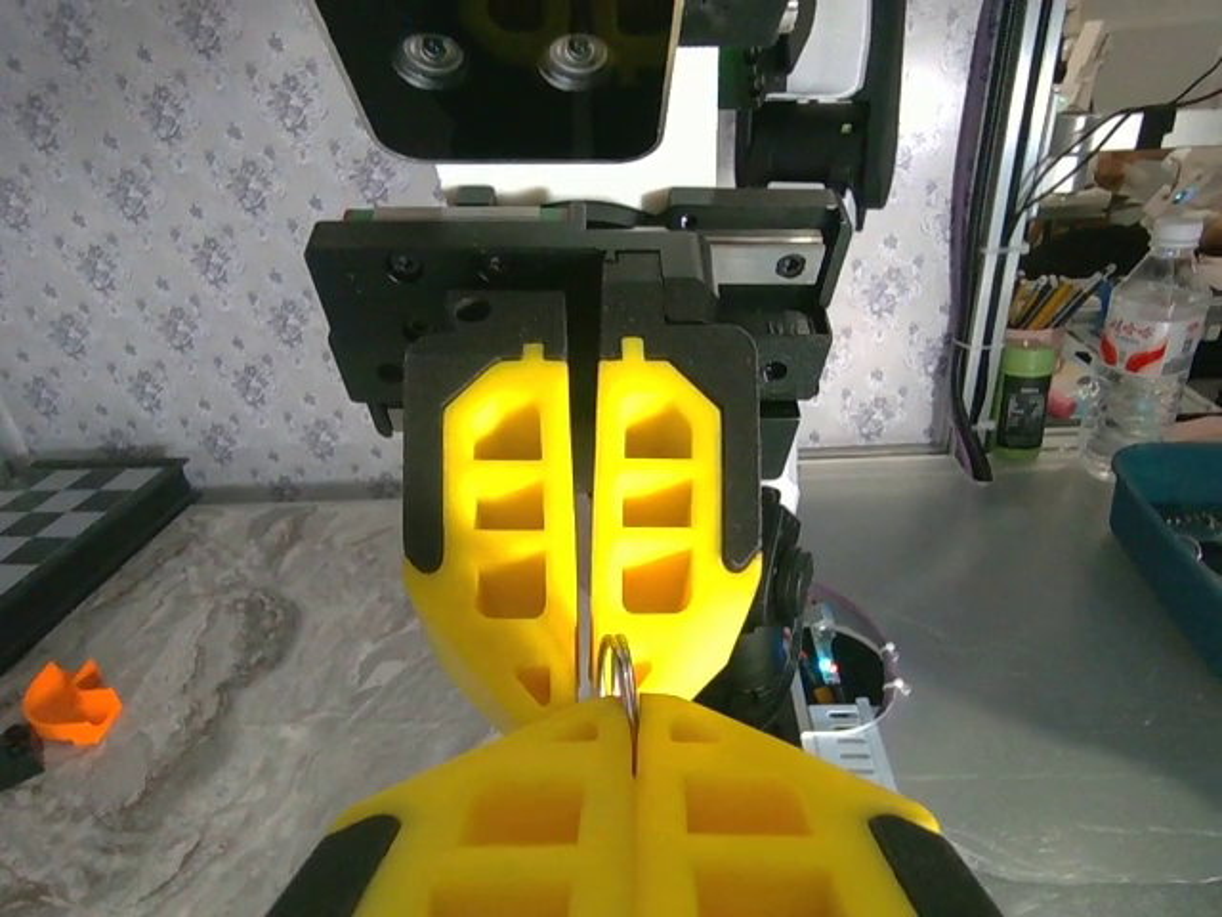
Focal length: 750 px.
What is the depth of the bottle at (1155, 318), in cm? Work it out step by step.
Real size ≈ 21.4 cm
Endpoints: (1110, 479), (1185, 218)
Size in pixels = √((1185 - 1110)² + (479 - 218)²) = 272 px
Depth = focal length × real size / size in pixels = 750 × 21.4 / 272 = 59.0 cm
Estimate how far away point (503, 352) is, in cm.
12.0
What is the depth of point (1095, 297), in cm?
71.9
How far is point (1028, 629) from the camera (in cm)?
52.7
